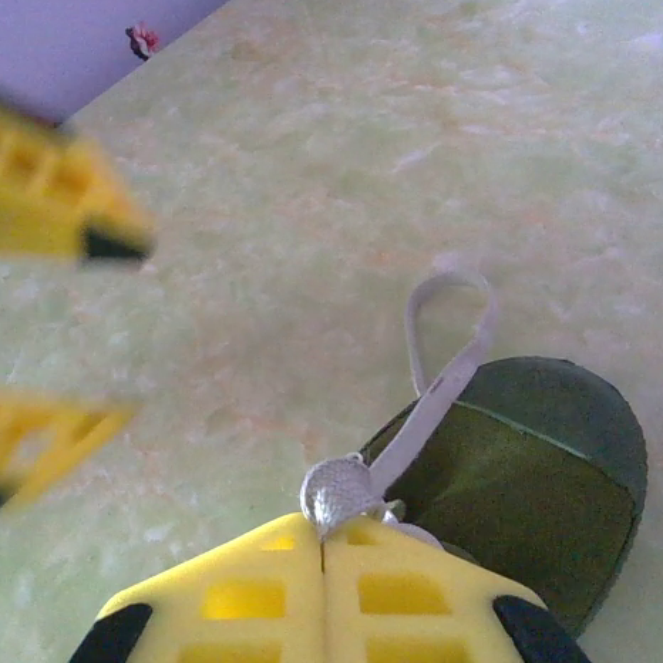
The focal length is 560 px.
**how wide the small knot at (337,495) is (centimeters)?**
Around 1.3cm

